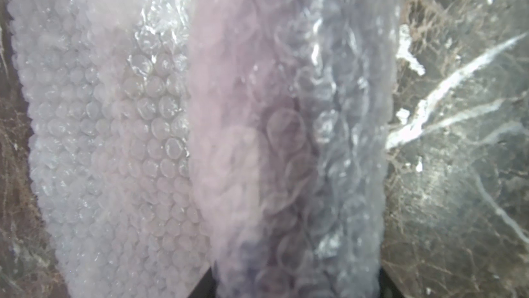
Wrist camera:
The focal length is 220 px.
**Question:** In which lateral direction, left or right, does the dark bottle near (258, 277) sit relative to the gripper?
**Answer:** Left

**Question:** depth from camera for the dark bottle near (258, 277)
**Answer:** About 5.9 cm

